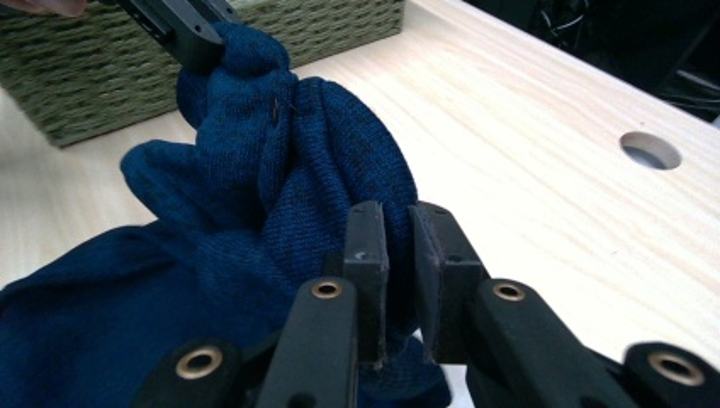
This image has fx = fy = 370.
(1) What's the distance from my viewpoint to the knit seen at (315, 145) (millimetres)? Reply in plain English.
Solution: The camera is 108 millimetres from the knit seen at (315, 145).
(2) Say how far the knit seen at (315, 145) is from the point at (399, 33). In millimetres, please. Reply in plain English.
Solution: Roughly 399 millimetres in a straight line.
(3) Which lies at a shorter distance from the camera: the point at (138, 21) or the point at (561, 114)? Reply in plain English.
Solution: Closer: the point at (138, 21)
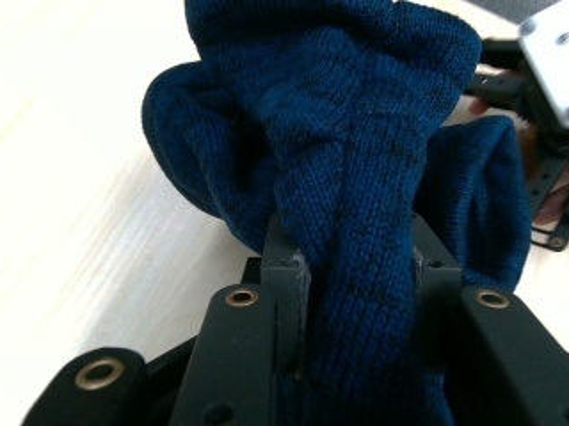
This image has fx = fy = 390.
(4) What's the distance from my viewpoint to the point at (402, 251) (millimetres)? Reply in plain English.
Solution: The camera is 77 millimetres from the point at (402, 251).
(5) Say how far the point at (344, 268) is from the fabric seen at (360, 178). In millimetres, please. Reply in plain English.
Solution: Roughly 20 millimetres in a straight line.
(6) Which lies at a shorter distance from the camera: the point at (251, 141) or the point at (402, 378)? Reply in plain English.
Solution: Closer: the point at (402, 378)
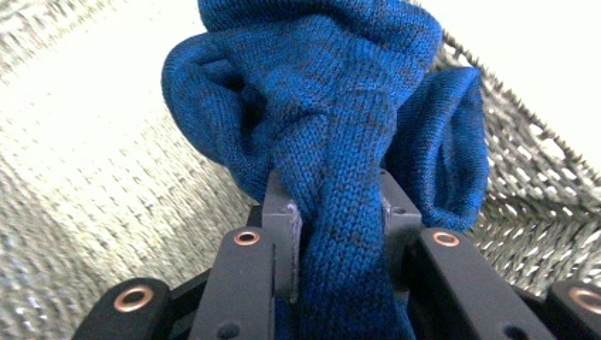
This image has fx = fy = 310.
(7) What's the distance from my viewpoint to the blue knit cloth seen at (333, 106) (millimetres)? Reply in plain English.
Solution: The camera is 89 millimetres from the blue knit cloth seen at (333, 106).
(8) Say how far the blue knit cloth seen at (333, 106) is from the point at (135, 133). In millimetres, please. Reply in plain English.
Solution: Roughly 213 millimetres in a straight line.
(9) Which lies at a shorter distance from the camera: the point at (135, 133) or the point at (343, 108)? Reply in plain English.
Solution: Closer: the point at (343, 108)
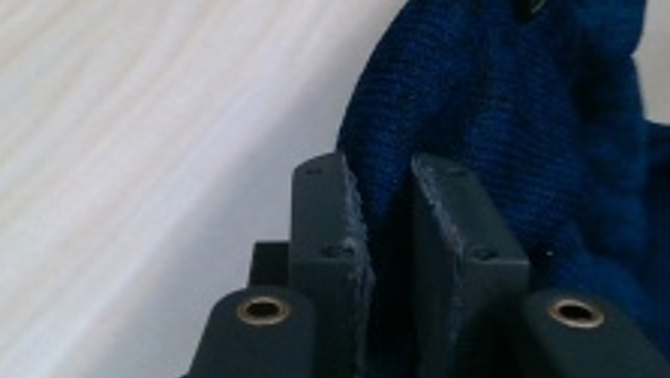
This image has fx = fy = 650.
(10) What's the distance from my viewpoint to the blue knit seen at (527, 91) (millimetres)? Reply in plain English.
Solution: The camera is 112 millimetres from the blue knit seen at (527, 91).
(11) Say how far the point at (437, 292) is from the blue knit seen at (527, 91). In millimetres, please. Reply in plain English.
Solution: Roughly 49 millimetres in a straight line.
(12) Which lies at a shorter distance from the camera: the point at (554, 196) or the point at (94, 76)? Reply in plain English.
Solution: Closer: the point at (554, 196)
